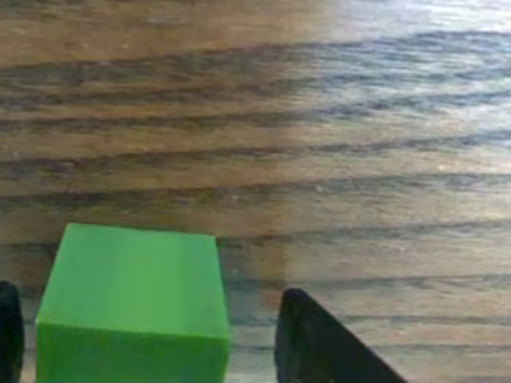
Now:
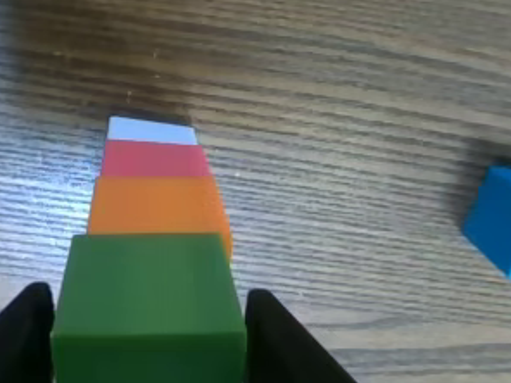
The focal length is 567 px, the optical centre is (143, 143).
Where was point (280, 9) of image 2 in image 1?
out of view
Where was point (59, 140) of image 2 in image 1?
out of view
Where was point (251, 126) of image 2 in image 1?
out of view
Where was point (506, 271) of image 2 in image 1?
out of view
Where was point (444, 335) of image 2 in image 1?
out of view
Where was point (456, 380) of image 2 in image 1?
out of view
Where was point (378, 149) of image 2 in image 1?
out of view
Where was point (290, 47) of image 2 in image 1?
out of view
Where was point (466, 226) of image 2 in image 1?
out of view
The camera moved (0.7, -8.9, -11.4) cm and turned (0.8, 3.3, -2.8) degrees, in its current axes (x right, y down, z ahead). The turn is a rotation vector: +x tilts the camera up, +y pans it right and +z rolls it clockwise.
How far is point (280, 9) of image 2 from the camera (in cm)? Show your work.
Same point in image 1: out of view, so can't triangulate
Estimated depth ≈ 16.3 cm
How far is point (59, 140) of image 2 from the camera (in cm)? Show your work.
Same point in image 1: out of view, so can't triangulate
Estimated depth ≈ 17.5 cm
